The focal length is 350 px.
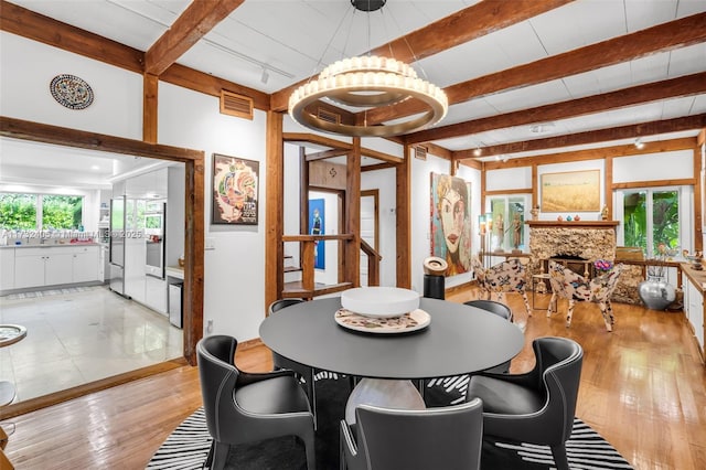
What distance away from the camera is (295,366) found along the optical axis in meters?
2.31

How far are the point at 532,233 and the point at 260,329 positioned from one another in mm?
7216

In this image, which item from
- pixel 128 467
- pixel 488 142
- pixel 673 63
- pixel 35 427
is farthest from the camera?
pixel 488 142

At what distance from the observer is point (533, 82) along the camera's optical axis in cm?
333

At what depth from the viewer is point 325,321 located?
2225 mm

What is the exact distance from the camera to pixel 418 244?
643cm

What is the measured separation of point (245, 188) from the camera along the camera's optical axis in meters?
3.92

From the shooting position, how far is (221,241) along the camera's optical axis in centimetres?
377

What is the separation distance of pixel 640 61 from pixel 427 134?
2899 mm

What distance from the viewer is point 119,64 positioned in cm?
302

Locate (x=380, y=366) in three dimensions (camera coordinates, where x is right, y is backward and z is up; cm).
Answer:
(12, -153, -58)

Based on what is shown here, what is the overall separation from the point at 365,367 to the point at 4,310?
7087 millimetres

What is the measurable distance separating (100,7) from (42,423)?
301 centimetres

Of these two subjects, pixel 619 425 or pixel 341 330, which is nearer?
pixel 341 330

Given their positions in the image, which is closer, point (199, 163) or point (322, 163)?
point (199, 163)

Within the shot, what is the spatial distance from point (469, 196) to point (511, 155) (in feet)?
4.05

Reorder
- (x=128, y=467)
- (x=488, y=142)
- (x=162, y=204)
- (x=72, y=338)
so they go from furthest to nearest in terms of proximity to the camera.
(x=488, y=142), (x=162, y=204), (x=72, y=338), (x=128, y=467)

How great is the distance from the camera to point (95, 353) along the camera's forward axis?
3.83 meters

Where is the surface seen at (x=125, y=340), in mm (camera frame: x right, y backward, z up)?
(-2830, -4320, -1309)

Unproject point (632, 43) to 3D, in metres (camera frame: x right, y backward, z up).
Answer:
(2.27, -2.82, 1.55)

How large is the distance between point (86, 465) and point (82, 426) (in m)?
0.51

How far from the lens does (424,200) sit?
259 inches

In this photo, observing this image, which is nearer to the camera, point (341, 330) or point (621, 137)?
point (341, 330)
